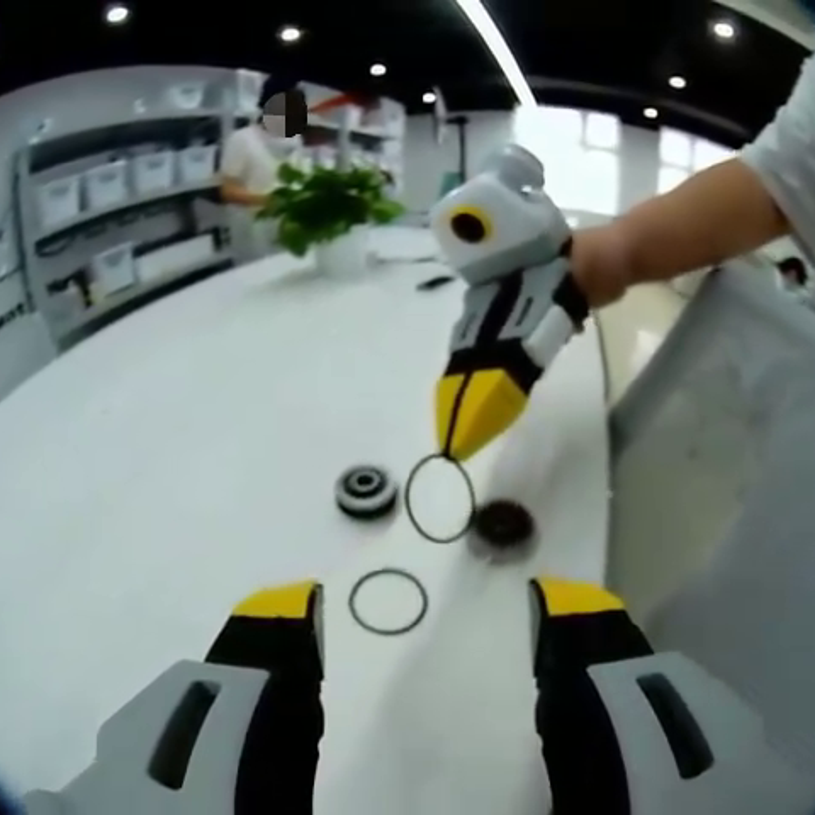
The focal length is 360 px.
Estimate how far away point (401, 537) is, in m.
0.23
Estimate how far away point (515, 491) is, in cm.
25.7
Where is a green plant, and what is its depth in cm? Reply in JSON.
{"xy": [316, 204], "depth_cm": 70.0}
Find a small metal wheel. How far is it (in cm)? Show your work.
Position in the image: (365, 493)
Edges: (335, 492), (396, 492)
Size in the image = 396 - 335 = 61 px
Physical size ≈ 4.1 cm
Distance from the camera = focal length · physical size / size in the image = 360 · 4.1 / 61 = 24.2 cm
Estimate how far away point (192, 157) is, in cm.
148.6
